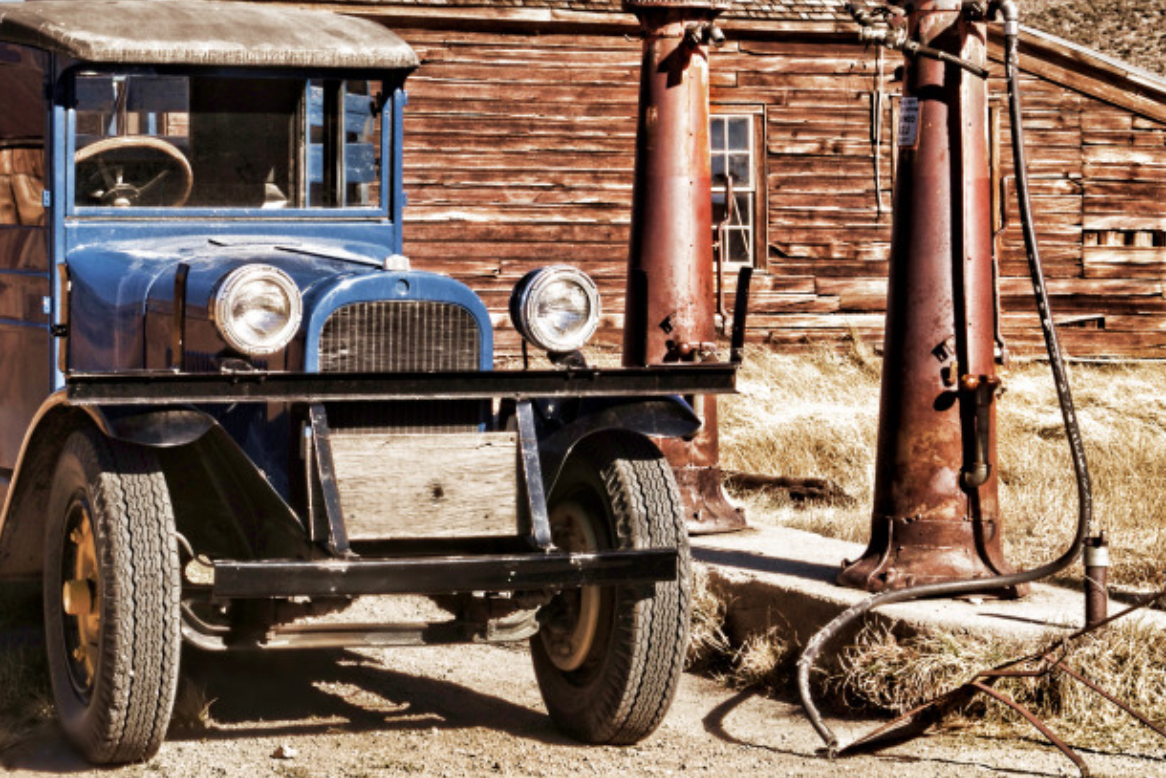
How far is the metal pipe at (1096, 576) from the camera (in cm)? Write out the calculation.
Edge pixels: (1095, 534), (1095, 627)
True size ≈ 29.9 cm
Size in pixels = 627 - 534 = 93 px
Focal length ≈ 1980 px
Distance from the camera = focal length · true size / size in pixels = 1980 · 29.9 / 93 = 636.6 cm
